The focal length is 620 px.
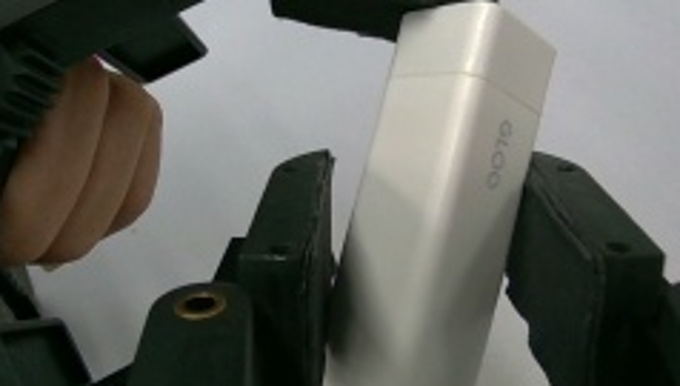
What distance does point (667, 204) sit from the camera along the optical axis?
0.762ft

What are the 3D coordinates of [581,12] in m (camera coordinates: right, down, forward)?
(0.114, -0.085, 0.284)

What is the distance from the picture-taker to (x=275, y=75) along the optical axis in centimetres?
35.7

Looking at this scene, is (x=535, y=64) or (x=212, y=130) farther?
(x=212, y=130)

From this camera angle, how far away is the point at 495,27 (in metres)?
0.083

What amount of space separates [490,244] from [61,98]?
91mm

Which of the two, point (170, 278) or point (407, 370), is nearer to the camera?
point (407, 370)

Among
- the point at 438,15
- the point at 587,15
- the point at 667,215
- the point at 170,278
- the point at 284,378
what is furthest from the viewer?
the point at 170,278

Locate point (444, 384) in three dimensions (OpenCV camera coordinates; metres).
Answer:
(0.014, 0.026, 0.085)

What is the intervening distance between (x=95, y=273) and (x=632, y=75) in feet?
0.953

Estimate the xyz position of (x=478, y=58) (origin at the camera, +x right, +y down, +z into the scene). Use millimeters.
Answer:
(19, -18, 83)

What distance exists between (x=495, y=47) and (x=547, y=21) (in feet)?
0.756

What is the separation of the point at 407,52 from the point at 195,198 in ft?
0.875

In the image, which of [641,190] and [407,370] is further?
[641,190]

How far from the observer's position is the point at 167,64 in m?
0.146

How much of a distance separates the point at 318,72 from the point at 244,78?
5.1cm

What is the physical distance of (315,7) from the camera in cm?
11.3

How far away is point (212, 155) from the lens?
1.154ft

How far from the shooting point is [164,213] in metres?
0.348

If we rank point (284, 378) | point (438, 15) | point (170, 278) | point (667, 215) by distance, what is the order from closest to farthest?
1. point (284, 378)
2. point (438, 15)
3. point (667, 215)
4. point (170, 278)

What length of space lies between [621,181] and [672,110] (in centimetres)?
3.8

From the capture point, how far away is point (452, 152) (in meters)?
0.081

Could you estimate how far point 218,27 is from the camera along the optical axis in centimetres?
39.9
